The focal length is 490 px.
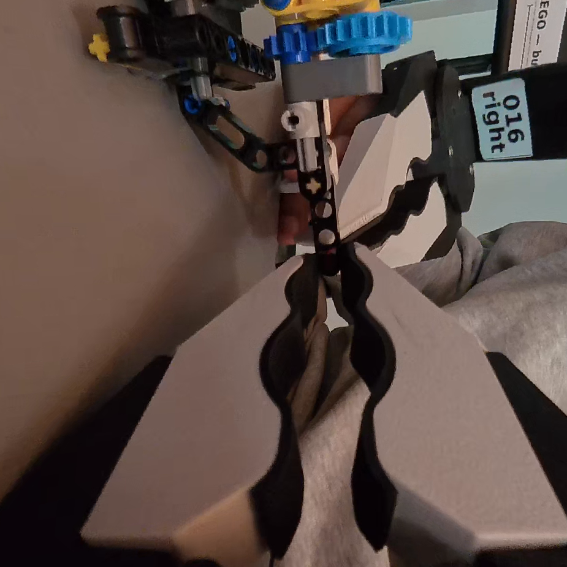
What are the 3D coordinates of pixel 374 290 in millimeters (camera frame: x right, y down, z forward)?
(22, 2, 115)

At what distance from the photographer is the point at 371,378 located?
10.6cm

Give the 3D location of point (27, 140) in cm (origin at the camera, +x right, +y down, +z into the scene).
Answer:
(-4.1, -2.3, 8.7)

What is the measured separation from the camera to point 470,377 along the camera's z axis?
3.41 inches

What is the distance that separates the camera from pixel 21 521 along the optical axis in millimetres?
69

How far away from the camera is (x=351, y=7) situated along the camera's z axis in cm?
10.3

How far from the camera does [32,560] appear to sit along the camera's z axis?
63 millimetres

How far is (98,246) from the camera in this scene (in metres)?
0.102

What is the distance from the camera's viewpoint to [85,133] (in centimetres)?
10.2

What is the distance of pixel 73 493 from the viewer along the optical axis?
7.2 centimetres

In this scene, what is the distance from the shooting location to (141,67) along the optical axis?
109mm
